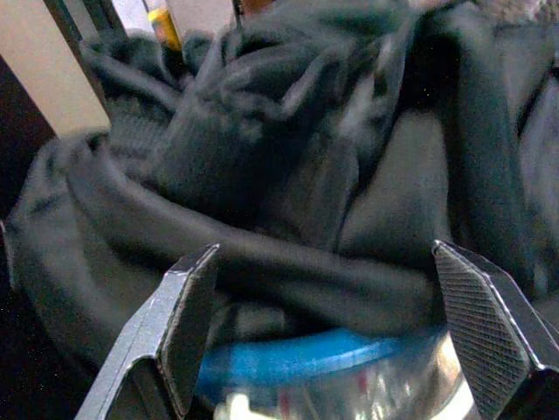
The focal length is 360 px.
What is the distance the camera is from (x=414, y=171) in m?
0.118

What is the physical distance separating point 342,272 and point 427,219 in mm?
32

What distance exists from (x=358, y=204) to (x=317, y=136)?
3.2 centimetres

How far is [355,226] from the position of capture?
120 millimetres

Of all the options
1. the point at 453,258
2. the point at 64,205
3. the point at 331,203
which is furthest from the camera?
the point at 64,205

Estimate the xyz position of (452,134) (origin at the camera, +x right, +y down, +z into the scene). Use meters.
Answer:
(0.057, -0.026, 0.118)

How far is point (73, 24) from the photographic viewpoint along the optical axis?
749 millimetres

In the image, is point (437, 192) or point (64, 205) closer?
point (437, 192)

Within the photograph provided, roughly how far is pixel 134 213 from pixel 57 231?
0.067 metres

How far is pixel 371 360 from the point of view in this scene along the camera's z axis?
12.0cm

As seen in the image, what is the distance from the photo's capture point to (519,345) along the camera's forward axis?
0.223 ft

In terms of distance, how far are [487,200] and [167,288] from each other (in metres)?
0.098

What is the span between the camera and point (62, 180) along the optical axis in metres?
0.190

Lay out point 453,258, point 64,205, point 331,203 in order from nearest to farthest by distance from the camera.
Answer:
point 453,258 < point 331,203 < point 64,205

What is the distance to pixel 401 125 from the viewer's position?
13.1cm

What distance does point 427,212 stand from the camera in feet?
0.371

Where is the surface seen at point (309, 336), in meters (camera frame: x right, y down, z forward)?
(0.010, 0.044, 0.124)

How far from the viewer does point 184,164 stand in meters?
0.135

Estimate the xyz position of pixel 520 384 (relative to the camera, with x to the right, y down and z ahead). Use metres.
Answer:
(0.045, 0.033, 0.067)

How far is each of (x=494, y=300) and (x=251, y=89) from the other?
0.106 meters

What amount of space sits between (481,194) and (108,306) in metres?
0.139

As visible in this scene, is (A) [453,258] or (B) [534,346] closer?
(B) [534,346]

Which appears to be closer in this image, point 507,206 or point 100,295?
point 507,206
